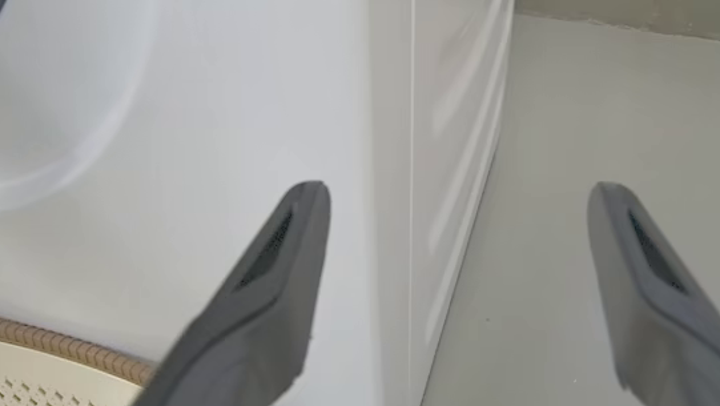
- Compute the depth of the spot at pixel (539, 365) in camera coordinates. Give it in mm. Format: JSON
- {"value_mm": 549}
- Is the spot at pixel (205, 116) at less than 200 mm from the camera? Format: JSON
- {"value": false}
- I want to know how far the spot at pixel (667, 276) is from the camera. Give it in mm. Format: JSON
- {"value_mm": 84}
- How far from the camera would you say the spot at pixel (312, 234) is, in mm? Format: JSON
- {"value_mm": 97}
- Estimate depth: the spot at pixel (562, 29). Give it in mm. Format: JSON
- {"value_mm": 964}
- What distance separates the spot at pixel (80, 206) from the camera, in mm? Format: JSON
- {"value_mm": 329}
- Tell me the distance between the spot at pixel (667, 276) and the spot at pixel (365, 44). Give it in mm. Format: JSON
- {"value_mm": 151}
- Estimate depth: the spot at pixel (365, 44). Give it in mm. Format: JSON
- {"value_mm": 216}
